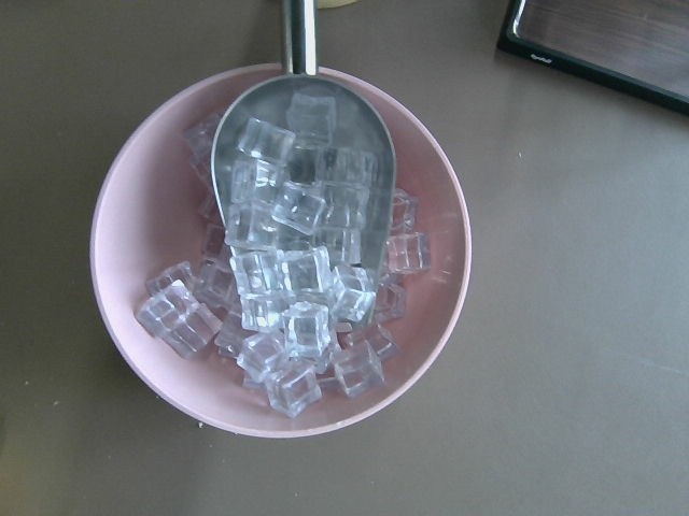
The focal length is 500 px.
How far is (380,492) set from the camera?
14.10 inches

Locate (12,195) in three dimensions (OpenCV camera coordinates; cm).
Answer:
(-23.0, -4.2, 34.3)

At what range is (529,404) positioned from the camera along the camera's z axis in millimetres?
371

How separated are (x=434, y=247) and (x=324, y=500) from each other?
198mm

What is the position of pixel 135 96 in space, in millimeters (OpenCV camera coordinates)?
(-150, -114, 354)

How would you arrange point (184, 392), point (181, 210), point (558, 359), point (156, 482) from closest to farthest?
point (184, 392) < point (181, 210) < point (156, 482) < point (558, 359)

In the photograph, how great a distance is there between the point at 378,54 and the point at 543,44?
0.411 ft

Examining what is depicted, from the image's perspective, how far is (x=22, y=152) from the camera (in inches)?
13.56

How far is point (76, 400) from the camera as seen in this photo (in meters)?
0.34

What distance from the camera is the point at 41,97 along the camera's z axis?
347 millimetres

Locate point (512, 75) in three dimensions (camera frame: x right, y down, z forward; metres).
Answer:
(0.128, -0.139, 0.381)

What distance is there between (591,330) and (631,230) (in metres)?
0.08

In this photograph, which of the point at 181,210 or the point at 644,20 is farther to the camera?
the point at 644,20

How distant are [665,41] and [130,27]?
0.41 meters

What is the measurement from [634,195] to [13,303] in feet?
1.51

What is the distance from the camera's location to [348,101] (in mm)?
268

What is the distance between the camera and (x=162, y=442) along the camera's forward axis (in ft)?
1.13

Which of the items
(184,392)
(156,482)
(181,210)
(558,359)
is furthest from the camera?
(558,359)

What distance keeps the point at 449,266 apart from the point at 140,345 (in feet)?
0.58

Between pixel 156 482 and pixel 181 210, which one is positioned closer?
pixel 181 210

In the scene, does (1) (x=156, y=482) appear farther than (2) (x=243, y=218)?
Yes

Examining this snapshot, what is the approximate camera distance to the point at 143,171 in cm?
27.5

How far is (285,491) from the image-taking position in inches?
13.85
